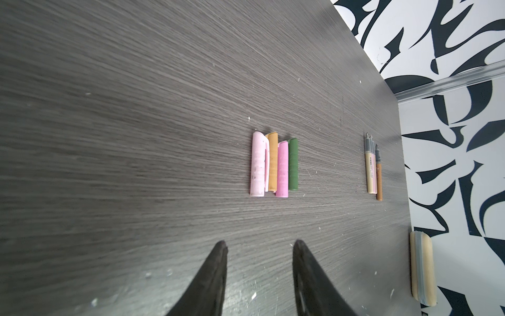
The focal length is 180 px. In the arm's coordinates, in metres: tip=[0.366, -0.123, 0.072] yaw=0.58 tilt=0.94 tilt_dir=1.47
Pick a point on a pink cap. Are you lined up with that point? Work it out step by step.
Pink cap: at (283, 160)
Spot straight below the gripper: (206, 233)
Offset right in the image ~ 0.077 m
Offset up in the image ~ 0.062 m
Image right, in the arm's axes = (cos(yaw), sin(yaw)) = (cos(0.58), sin(0.58)) = (0.836, 0.548)
Image up, in the arm's axes = (-sin(yaw), cos(yaw)) = (-0.548, 0.836)
Move = offset right * image right + offset up * image up = 0.077 * (0.836, 0.548) + 0.062 * (-0.548, 0.836) = (0.030, 0.094) m
Goal = tip + move = (0.366, -0.123) + (0.030, 0.094) = (0.396, -0.029) m
Length of the move = sqrt(0.030**2 + 0.094**2) = 0.099 m
Lined up (within 0.02 m)? 0.099 >= 0.02, so no
